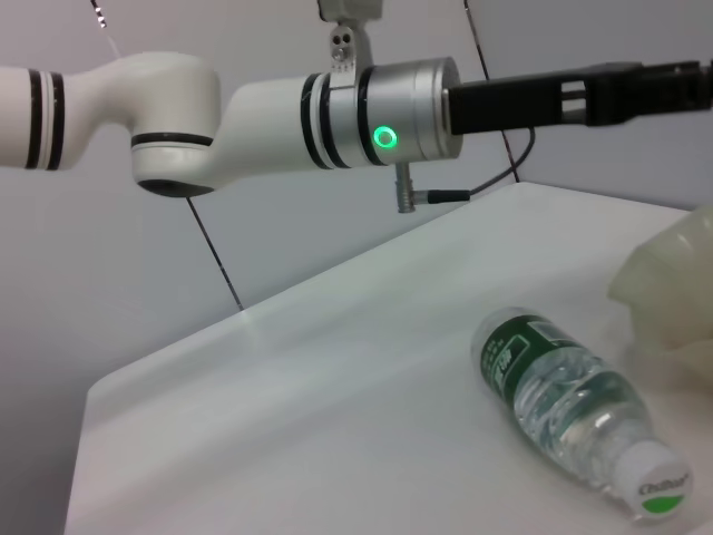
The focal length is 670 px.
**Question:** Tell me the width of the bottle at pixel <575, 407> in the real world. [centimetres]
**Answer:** about 6 cm

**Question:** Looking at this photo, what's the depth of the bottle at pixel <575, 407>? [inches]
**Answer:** about 14 in

